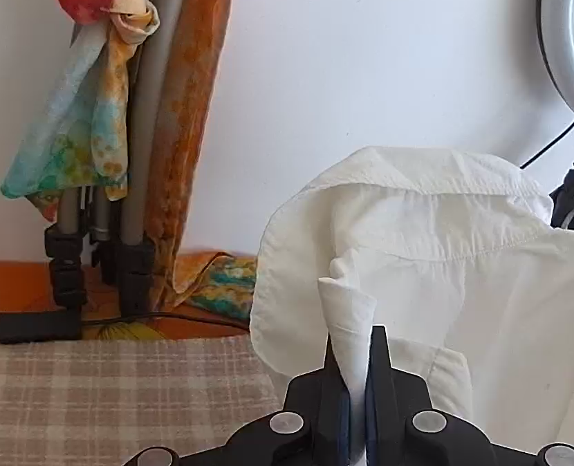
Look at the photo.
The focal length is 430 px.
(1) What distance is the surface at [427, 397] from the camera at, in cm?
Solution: 8.5
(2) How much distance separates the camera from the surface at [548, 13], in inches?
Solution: 10.2
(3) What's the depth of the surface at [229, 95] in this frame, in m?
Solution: 0.279
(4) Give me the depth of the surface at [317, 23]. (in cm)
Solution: 25.9
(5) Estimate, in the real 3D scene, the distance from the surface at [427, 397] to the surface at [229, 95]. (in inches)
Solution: 9.6
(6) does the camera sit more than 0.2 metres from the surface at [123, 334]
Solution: Yes.
